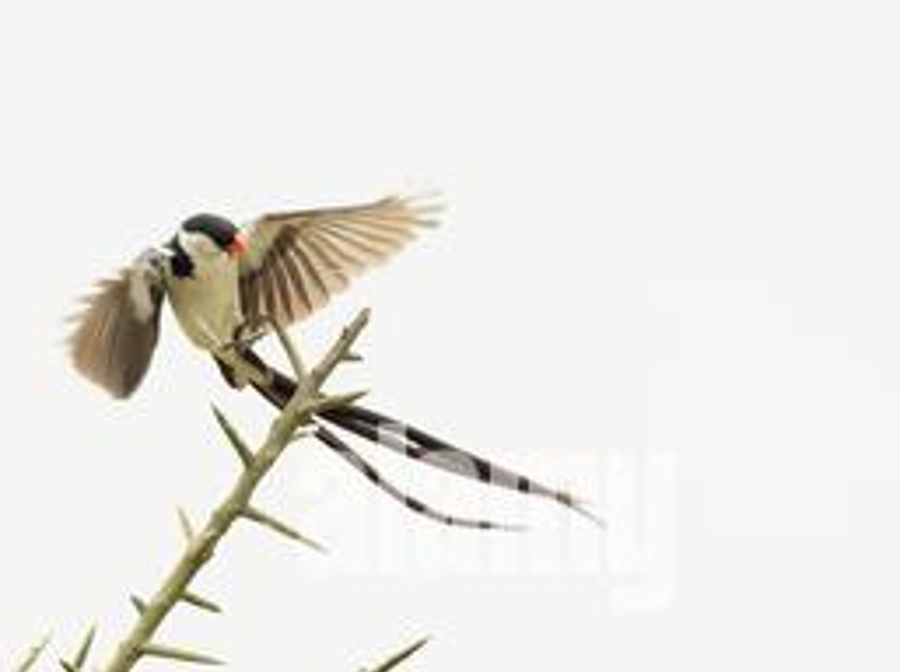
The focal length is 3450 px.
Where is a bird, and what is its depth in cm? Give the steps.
Position in the image: (264, 302)
Edges: (138, 260), (593, 519)
Apparent size = sqrt((593 - 138)^2 + (519 - 260)^2) = 524 px
Actual size ≈ 17.5 cm
Depth = focal length * actual size / apparent size = 3450 * 17.5 / 524 = 115.2 cm
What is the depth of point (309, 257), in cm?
118.7
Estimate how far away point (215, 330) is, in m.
1.146
